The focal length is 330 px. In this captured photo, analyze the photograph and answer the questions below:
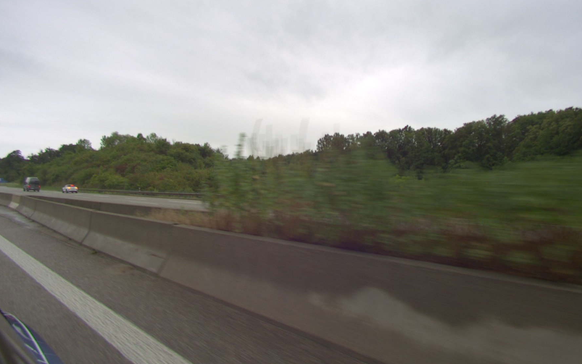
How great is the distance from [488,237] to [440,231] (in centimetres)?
33

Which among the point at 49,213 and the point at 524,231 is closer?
the point at 524,231

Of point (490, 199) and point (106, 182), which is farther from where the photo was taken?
point (106, 182)

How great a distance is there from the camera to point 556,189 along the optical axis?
1952 millimetres

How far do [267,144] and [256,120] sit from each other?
334mm

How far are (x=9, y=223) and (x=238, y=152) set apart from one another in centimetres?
1255

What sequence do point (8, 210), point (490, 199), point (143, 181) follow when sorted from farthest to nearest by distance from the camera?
point (143, 181), point (8, 210), point (490, 199)

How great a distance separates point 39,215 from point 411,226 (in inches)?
563

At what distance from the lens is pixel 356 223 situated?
14.4 meters

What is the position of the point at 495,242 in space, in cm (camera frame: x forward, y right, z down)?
(238, 148, 42)

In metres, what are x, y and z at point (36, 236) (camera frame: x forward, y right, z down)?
(9.15, -7.01, 1.45)

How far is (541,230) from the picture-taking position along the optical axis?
205 centimetres

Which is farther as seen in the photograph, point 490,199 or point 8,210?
point 8,210

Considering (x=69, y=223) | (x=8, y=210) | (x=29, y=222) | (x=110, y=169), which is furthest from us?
(x=110, y=169)

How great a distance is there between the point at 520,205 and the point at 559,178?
0.89 feet

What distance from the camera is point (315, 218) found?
16.6 meters

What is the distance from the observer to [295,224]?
44.0ft

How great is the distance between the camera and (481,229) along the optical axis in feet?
7.92

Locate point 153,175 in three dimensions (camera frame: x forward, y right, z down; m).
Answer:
(70.24, -29.16, -1.30)

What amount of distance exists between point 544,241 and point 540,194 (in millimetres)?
349

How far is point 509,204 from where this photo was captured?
222 cm

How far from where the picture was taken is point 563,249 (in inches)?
79.2

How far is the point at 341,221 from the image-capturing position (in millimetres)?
15073
